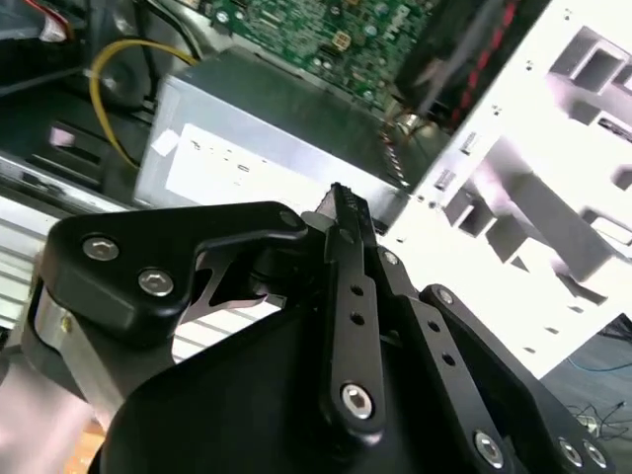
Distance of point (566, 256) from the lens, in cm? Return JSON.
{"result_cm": 28.9}

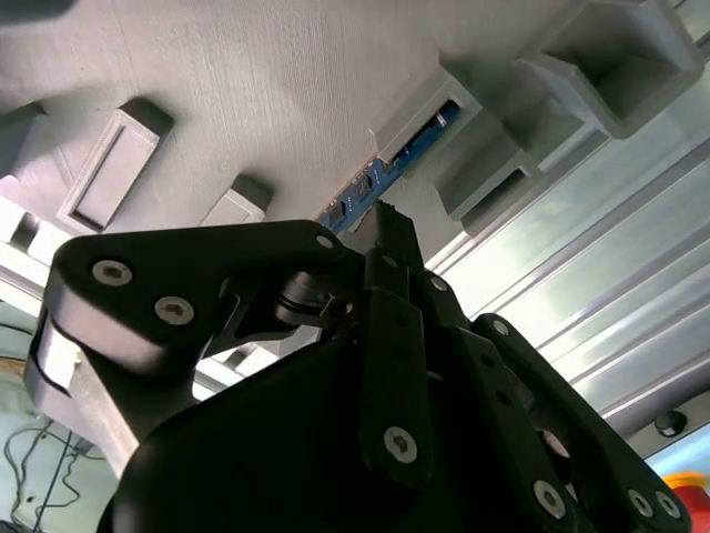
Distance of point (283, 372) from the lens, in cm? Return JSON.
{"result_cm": 7.9}

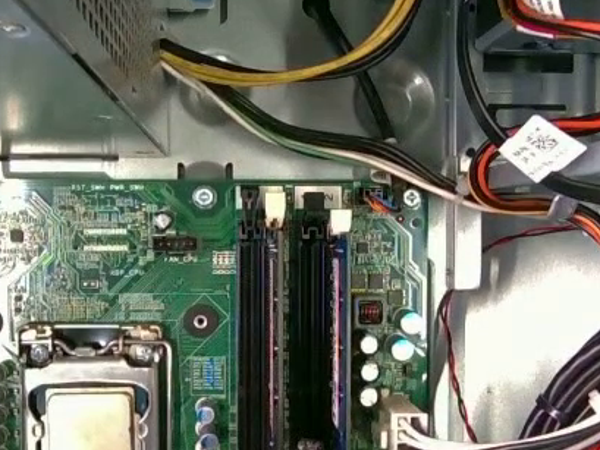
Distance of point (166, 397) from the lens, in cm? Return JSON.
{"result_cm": 19.7}

